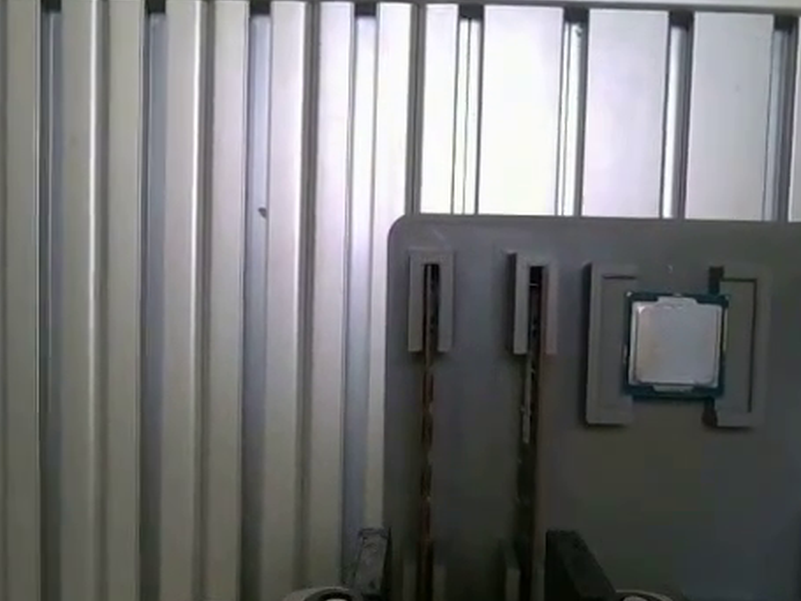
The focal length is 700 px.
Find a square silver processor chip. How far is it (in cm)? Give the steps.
Position in the image: (675, 355)
Edge pixels: (673, 392), (678, 295)
Size in the image = sqrt((678 - 673)^2 + (392 - 295)^2) = 97 px
Real size: about 3.4 cm
Depth = focal length * real size / size in the image = 700 * 3.4 / 97 = 24.5 cm
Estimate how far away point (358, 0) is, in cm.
26.0
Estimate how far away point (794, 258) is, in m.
0.25
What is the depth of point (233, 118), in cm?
26.2
